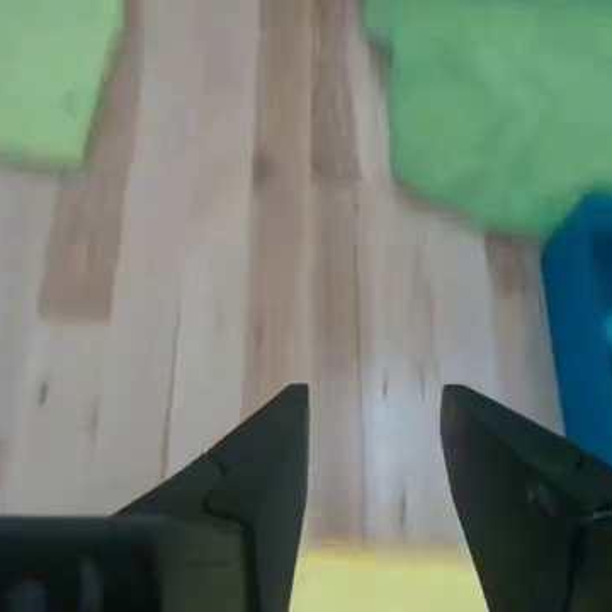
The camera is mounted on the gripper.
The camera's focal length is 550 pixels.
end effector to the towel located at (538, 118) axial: 39.0 centimeters
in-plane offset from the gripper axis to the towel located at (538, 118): 16.6 centimeters right and 4.4 centimeters up
